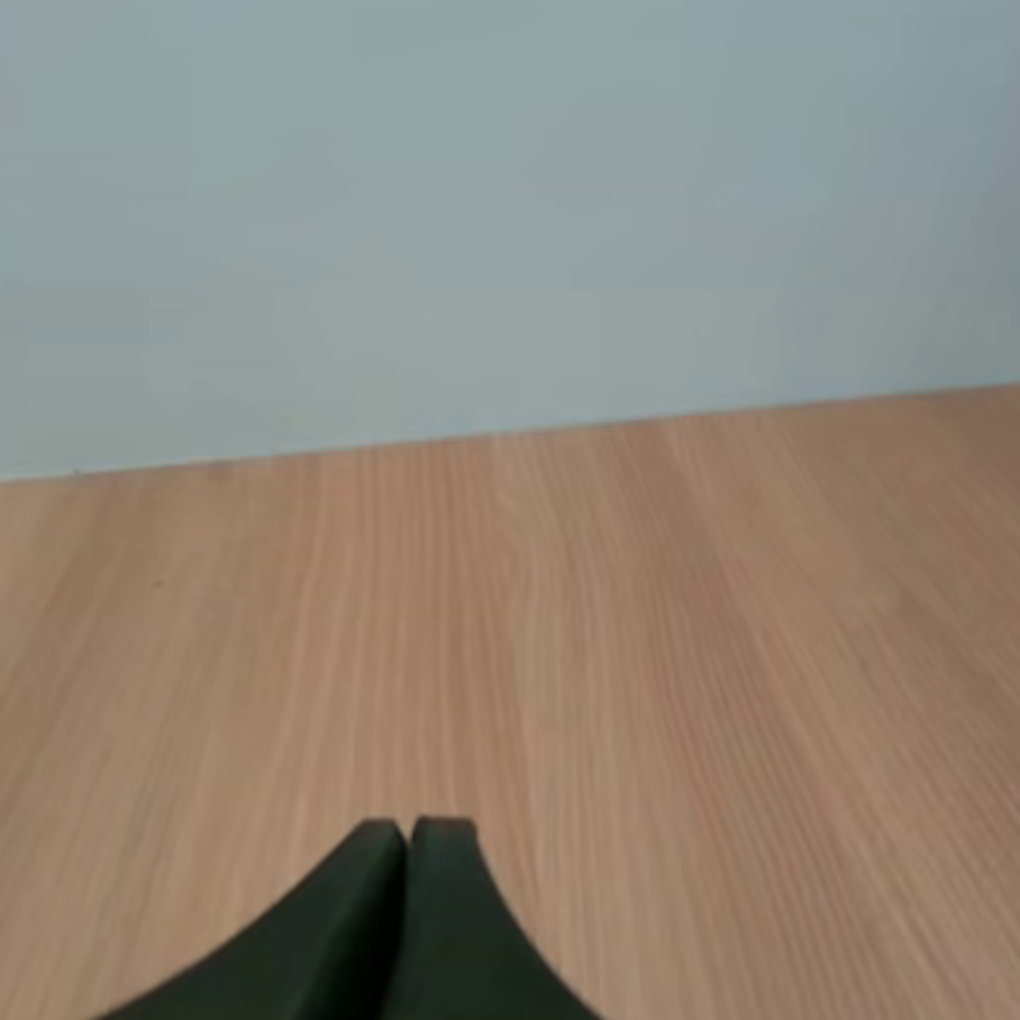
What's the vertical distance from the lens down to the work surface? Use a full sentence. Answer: The lens's height over the work surface is 0.221 m.
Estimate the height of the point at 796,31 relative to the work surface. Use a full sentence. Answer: Relative to the work surface, the height of the point at 796,31 is 0.167 m.
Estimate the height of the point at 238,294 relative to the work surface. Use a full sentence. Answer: The point at 238,294 is 0.081 m above the work surface.
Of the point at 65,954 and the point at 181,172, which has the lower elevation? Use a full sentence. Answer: Of the point at 65,954 and the point at 181,172, the point at 65,954 is lower.
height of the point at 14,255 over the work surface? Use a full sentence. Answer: Measured up from the work surface, the point at 14,255 is at 0.106 m.
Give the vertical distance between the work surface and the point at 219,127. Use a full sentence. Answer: Relative to the work surface, the height of the point at 219,127 is 0.149 m.
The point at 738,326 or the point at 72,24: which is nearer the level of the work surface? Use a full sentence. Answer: The one that's lower is the point at 738,326.
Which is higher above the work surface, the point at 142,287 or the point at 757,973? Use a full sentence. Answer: Of the point at 142,287 and the point at 757,973, the point at 142,287 is higher.
